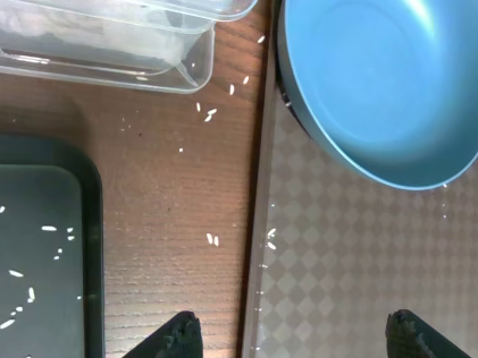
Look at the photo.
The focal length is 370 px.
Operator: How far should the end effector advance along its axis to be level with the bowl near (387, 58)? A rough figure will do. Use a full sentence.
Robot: The remaining forward travel before the fingers are even with the bowl near (387, 58) is 26 centimeters.
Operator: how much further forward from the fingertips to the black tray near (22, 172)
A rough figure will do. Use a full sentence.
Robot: The fingertips would draw level with the black tray near (22, 172) after a forward move of 11 centimeters.
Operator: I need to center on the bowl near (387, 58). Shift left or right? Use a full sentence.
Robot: Horizontally, the bowl near (387, 58) is offset from the gripper to the right.
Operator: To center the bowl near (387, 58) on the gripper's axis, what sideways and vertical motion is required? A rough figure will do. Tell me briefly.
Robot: Go 8 centimeters right and 4 centimeters up.
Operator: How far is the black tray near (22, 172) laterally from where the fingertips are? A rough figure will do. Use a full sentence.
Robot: To be in line with the black tray near (22, 172), the fingertips should slide 14 centimeters left.
